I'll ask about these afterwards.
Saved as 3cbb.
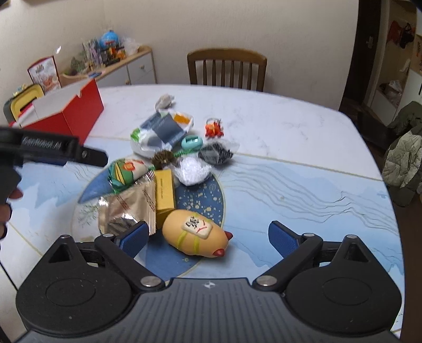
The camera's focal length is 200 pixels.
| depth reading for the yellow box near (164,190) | 26.2 centimetres |
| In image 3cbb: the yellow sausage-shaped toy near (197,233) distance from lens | 20.2 centimetres |
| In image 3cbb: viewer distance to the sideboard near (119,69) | 86.4 centimetres |
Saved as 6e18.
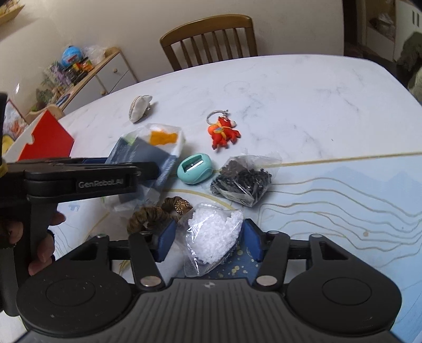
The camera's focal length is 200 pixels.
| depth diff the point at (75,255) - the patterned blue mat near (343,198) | -9.4 centimetres |
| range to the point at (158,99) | 36.6 centimetres |
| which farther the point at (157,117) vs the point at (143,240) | The point at (157,117) |
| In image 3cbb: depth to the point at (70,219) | 26.6 centimetres |
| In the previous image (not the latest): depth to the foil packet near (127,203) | 23.8 centimetres |
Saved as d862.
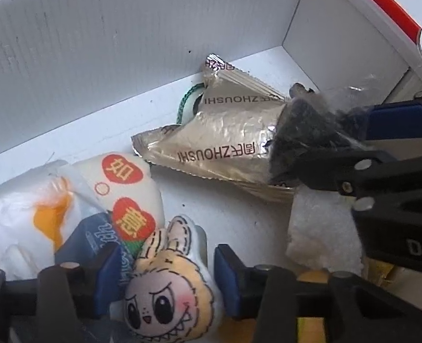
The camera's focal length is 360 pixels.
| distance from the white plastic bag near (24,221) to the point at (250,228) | 13.5 centimetres |
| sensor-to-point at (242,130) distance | 19.6 centimetres |
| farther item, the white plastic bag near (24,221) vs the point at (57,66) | The point at (57,66) |
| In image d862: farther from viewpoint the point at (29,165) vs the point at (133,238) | The point at (29,165) |
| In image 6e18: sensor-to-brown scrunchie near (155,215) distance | 15.1 centimetres |
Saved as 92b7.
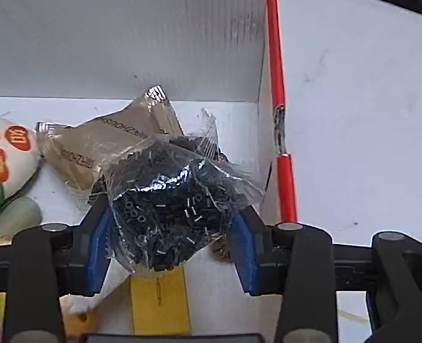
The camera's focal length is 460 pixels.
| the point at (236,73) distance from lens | 33.5 centimetres |
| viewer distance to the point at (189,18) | 29.5 centimetres |
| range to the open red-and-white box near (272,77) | 24.1 centimetres |
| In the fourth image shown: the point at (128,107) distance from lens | 32.8 centimetres |
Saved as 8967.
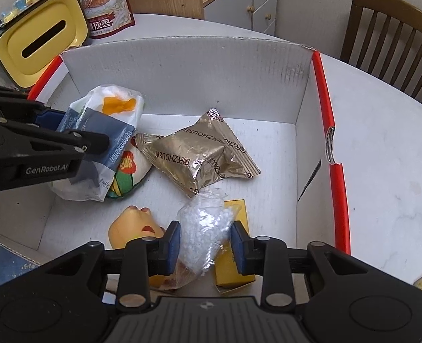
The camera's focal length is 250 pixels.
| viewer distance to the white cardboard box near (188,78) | 25.4 centimetres |
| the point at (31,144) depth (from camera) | 11.4 centimetres |
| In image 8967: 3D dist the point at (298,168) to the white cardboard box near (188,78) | 15.0 centimetres |
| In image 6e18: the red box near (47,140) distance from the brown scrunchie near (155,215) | 34.3 centimetres |
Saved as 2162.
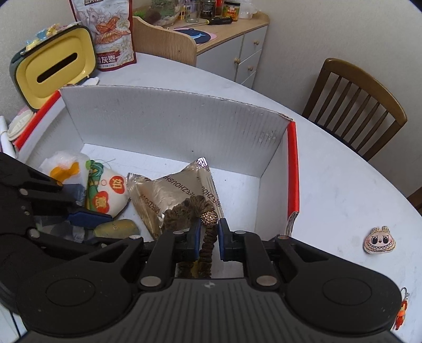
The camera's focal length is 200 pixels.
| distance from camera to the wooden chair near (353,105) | 69.4 centimetres |
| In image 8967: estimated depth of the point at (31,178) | 10.9 centimetres |
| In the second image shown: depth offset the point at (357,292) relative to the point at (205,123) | -23.5 centimetres |
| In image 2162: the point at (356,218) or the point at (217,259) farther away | The point at (356,218) |
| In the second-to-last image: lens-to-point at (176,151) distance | 23.0 centimetres |
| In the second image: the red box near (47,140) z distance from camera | 30.1 centimetres |
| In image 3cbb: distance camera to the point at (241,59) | 94.8 centimetres |
